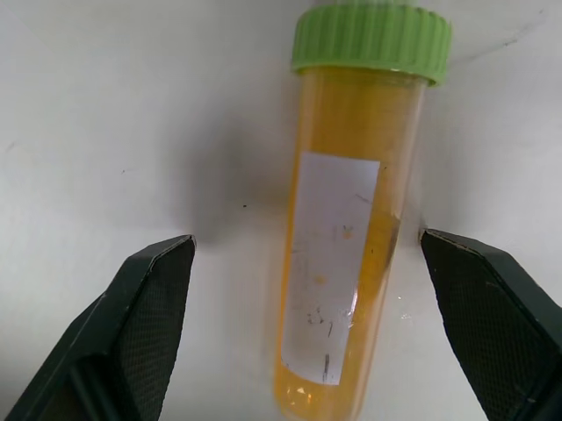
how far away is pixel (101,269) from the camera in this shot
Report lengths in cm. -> about 11.6 centimetres
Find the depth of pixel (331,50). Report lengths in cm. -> about 7.1 centimetres
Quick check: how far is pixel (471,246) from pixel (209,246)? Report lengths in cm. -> about 7.2 centimetres
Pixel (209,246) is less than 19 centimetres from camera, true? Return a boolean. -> true
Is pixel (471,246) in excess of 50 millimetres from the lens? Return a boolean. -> true
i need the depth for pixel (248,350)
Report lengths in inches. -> about 4.6 inches
